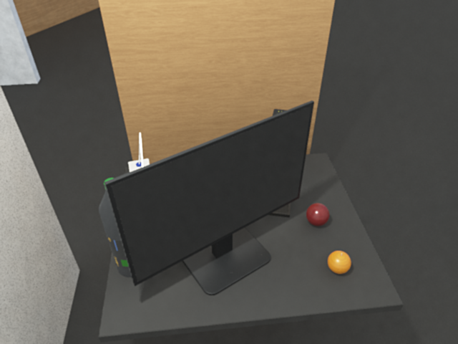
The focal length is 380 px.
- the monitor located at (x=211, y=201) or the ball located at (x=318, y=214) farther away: the ball
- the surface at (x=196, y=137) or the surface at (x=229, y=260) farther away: the surface at (x=196, y=137)
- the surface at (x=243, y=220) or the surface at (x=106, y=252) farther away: the surface at (x=106, y=252)
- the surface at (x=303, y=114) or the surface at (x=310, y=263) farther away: the surface at (x=310, y=263)
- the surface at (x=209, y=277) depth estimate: 103.0 cm
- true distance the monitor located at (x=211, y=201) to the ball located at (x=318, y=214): 39.1 cm
